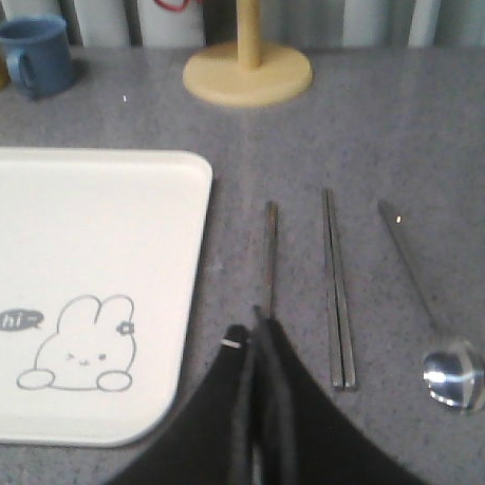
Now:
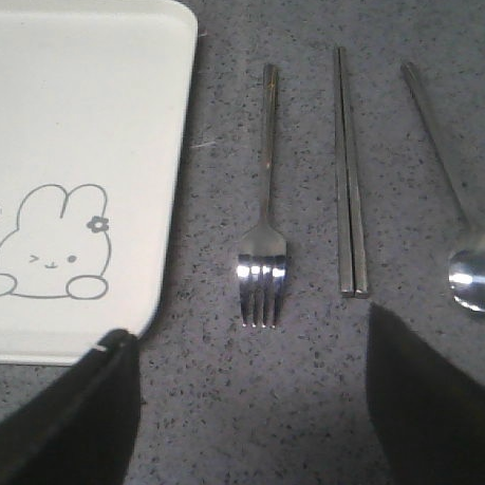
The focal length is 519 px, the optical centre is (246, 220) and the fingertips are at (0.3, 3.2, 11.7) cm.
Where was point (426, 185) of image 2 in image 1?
[402, 297]
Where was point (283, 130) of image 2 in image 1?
[282, 253]
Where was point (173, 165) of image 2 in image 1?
[190, 279]
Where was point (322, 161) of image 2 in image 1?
[315, 277]
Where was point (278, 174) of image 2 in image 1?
[277, 287]
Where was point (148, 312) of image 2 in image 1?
[166, 402]
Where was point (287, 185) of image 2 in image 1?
[286, 296]
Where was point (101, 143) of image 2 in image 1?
[131, 262]
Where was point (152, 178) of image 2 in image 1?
[172, 290]
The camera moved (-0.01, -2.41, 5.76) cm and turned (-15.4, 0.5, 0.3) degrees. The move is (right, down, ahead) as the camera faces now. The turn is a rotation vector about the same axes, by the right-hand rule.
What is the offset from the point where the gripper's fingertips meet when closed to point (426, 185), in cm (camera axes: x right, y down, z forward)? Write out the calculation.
In image 1: (402, 297)
Lens distortion: small
Corrected for the turn = (402, 297) rotated by (15.4, -0.5, -0.3) degrees = (397, 156)
Disparity in x = 397 - 426 = -29 px
Pixels from centre = 397 - 246 = 151 px
Depth = (focal length · move right - pixels from centre · move ahead) / disparity = (519 · (-0.01) - 151 · 5.76) / (-29) = (-5.19 - 869.76) / (-29) = -874.95 / (-29) = 30.2 cm
Right of the camera = (x - centre x) · depth / focal length = (426 - 246) · 30.2 / 519 = 10.5 cm
Down from the camera = (y - centre y) · depth / focal length = (185 - 220) · 30.2 / 519 = -2.0 cm
From the fingertips = (right, down, depth) - fingertips = (10.5, -2.0, 30.2) - (0.3, 3.2, 11.7) = (10.2, -5.2, 18.5) cm
Between the fingers? no
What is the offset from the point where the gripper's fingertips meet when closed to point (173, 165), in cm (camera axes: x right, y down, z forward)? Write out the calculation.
In image 1: (190, 279)
Lens distortion: small
Corrected for the turn = (190, 279) rotated by (15.4, -0.5, -0.3) degrees = (185, 139)
Disparity in y = 139 - 165 = -26 px
Pixels from centre = 139 - 220 = -81 px
Depth = (focal length · move down - pixels from centre · move ahead) / disparity = (519 · (-2.41) - (-81) · 5.76) / (-26) = (-1250.79 - (-466.56)) / (-26) = -784.23 / (-26) = 30.2 cm
Right of the camera = (x - centre x) · depth / focal length = (173 - 246) · 30.2 / 519 = -4.2 cm
Down from the camera = (y - centre y) · depth / focal length = (165 - 220) · 30.2 / 519 = -3.2 cm
From the fingertips = (right, down, depth) - fingertips = (-4.2, -3.2, 30.2) - (0.3, 3.2, 11.7) = (-4.5, -6.4, 18.5) cm
Between the fingers? no
